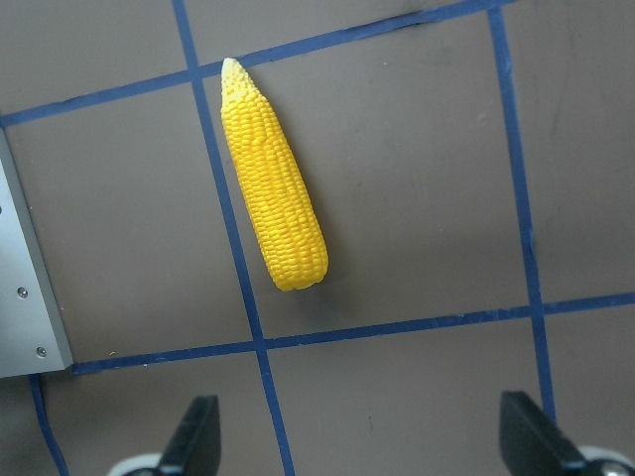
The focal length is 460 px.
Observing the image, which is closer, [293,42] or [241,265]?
[293,42]

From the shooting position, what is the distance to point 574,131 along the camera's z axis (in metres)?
0.341

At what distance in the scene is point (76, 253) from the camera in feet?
1.386

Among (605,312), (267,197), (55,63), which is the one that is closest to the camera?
(267,197)

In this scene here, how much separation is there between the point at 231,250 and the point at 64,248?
160 mm

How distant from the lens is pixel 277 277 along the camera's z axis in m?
0.353

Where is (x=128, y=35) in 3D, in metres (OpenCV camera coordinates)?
(-0.160, -0.167, 0.378)

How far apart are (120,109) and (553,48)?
346 mm

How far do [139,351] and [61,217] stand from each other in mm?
143

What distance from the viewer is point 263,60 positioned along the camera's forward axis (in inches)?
14.41

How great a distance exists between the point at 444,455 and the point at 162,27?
17.21 inches

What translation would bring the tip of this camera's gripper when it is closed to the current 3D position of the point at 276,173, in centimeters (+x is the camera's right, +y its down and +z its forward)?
(-4.5, -10.6, 17.7)

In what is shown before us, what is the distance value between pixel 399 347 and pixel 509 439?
0.847 ft

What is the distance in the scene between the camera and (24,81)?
1.309ft

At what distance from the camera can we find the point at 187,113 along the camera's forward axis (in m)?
0.383

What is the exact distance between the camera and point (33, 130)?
1.332 ft

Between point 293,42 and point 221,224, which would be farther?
point 221,224

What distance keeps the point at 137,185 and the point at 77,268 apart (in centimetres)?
10.1

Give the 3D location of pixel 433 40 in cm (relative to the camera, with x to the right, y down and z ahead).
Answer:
(8.3, -14.8, 34.4)

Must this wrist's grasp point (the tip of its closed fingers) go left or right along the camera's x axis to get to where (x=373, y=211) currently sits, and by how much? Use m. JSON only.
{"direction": "right", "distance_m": 0.030}

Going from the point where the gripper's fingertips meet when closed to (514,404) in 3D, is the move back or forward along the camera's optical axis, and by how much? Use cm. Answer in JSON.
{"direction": "back", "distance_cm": 2.6}

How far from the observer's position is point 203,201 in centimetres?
39.6

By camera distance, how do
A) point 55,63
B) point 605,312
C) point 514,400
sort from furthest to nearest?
point 55,63 → point 605,312 → point 514,400

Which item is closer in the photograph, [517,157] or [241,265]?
[517,157]

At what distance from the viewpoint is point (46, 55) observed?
39.1 centimetres

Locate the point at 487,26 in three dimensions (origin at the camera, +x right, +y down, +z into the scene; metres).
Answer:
(0.122, -0.155, 0.337)

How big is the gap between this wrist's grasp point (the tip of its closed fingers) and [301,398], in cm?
27.2
